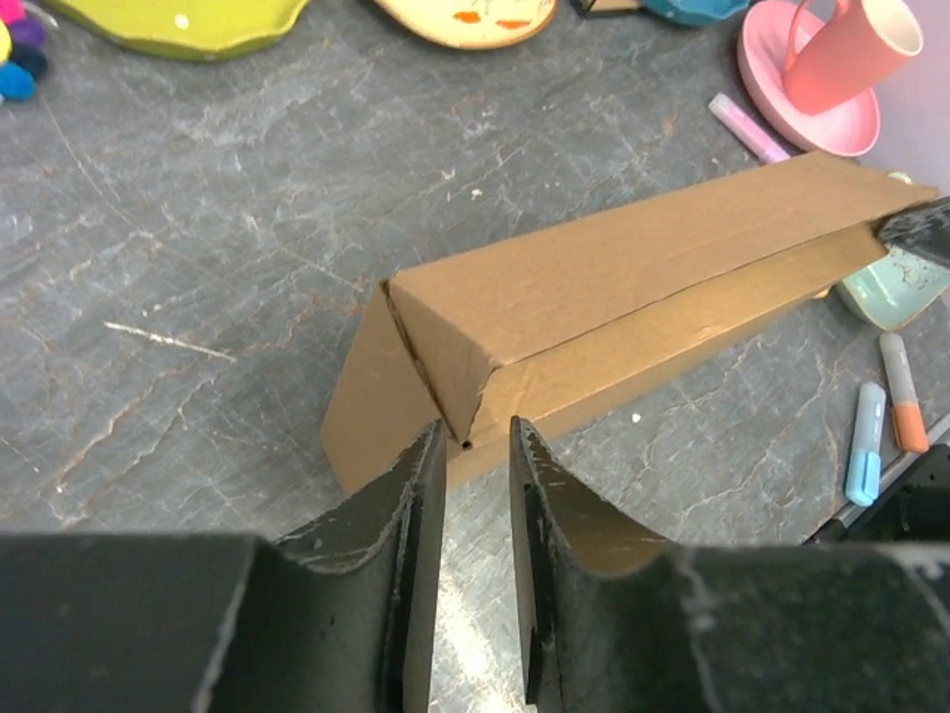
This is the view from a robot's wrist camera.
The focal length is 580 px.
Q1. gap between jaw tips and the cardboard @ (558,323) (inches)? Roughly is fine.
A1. 2in

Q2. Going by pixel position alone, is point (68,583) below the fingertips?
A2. yes

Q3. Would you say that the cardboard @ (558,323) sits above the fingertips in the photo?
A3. yes

